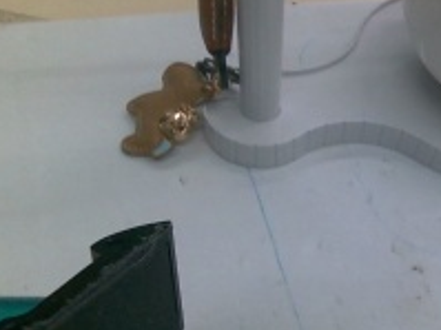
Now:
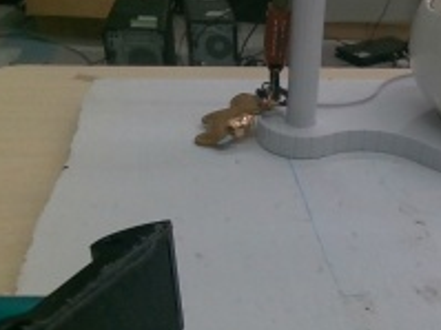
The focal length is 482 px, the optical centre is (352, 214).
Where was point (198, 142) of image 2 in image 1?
[126, 151]
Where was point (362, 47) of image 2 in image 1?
out of view
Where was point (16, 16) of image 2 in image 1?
out of view
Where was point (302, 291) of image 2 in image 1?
out of view
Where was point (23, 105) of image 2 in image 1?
out of view
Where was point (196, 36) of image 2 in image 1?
out of view
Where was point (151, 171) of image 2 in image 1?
[68, 213]
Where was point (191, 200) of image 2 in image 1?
hidden
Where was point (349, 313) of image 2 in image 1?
out of view
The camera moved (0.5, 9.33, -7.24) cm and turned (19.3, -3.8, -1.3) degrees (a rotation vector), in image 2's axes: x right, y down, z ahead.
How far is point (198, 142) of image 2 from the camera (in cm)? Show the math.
Same point in image 1: (126, 151)
Lens distortion: small
Without the rotation = (126, 151) rotated by (-19.3, 3.8, 1.3) degrees = (161, 310)
Parallax in y = 310 - 142 = 168 px
Pixels from centre = 310 - 214 = 96 px
Depth = (focal length * move down - pixels from centre * move ahead) / parallax = (482 * 9.33 - 96 * (-7.24)) / 168 = (4497.06 - (-695.04)) / 168 = 5192.1 / 168 = 30.9 cm
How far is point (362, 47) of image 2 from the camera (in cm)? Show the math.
Same point in image 1: out of view, so can't triangulate
Estimated depth: about 234.0 cm
